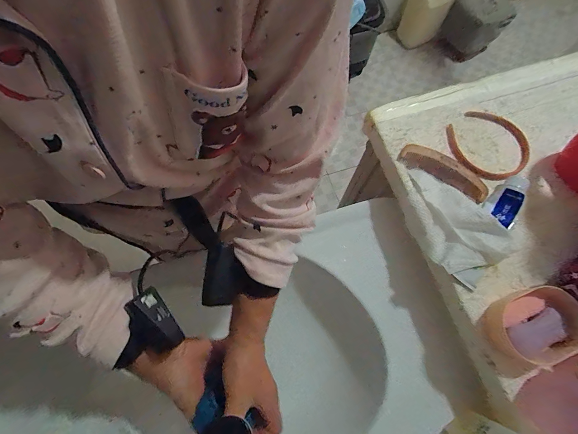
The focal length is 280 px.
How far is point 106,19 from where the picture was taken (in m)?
0.134

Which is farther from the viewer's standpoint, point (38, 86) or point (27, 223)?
point (27, 223)

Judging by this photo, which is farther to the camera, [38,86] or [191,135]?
[191,135]

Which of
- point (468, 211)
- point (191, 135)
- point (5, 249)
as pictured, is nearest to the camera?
point (191, 135)

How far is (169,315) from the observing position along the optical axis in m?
0.318

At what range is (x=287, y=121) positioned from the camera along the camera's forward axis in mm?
238

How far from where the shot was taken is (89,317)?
0.955 ft

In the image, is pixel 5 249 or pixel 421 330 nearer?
pixel 5 249

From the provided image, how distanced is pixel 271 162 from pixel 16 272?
252mm

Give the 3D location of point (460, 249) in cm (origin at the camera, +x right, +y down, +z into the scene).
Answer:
(26.3, 4.9, 43.0)

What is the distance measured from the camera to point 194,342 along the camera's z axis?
0.373 m

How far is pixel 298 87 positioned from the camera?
219mm

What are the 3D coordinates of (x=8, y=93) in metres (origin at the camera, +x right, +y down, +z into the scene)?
(-0.149, -0.066, 0.149)

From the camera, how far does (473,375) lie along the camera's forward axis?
1.380 ft

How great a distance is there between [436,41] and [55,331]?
2.128 m

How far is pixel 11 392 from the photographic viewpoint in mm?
448

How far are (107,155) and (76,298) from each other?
0.615 feet

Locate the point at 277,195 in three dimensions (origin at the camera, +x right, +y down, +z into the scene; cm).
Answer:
(-1.2, -2.4, 30.9)

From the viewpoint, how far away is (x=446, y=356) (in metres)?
0.448

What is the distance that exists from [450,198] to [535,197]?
0.160 m

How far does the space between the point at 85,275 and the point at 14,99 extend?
0.201 m

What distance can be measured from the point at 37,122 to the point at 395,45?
7.005ft

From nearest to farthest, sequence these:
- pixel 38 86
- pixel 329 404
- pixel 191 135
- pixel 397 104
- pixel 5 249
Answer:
1. pixel 38 86
2. pixel 191 135
3. pixel 5 249
4. pixel 329 404
5. pixel 397 104
